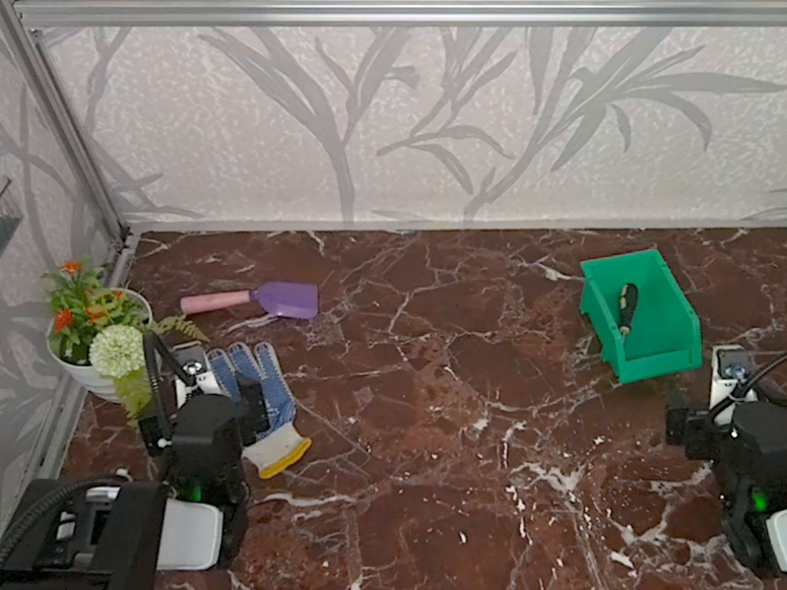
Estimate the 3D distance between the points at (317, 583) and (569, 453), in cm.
35.3
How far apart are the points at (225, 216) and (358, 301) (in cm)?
30.8
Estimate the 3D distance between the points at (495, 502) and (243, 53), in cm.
68.8
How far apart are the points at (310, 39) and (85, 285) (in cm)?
43.7
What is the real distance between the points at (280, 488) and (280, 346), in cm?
22.3
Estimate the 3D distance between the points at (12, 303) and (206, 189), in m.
0.342
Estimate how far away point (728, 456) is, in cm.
76.7
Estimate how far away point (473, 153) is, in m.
1.172
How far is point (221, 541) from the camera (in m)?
0.699
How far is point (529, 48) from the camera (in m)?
1.034
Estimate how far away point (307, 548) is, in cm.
89.6
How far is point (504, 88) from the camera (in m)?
1.090
